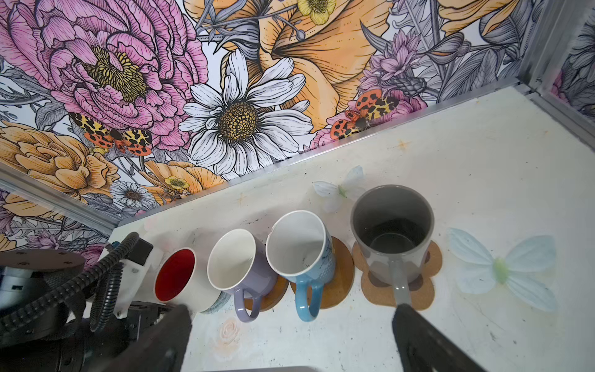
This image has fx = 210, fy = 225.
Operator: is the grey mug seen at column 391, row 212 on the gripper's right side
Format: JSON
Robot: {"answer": true}
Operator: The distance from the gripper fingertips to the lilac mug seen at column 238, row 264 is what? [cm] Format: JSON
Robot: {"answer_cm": 28.7}
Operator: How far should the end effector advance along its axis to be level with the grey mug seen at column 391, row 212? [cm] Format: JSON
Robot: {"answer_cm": 17.0}
